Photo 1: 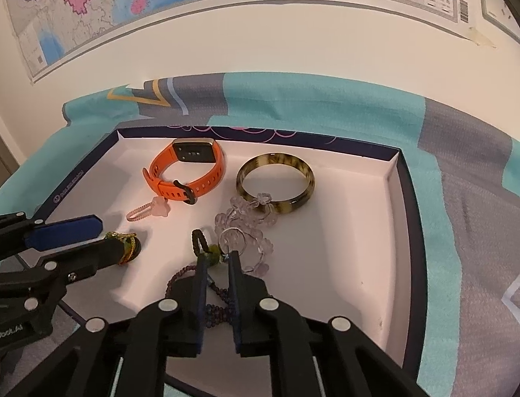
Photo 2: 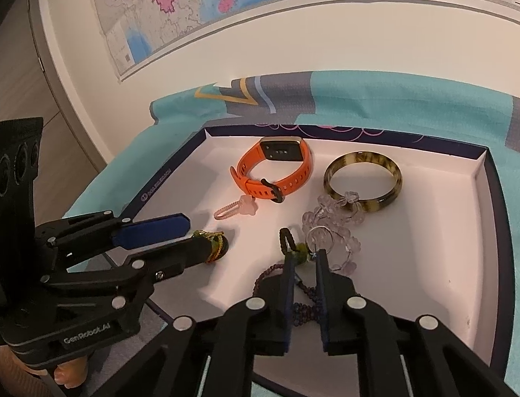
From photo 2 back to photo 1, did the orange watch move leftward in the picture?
yes

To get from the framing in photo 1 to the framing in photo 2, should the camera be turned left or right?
left

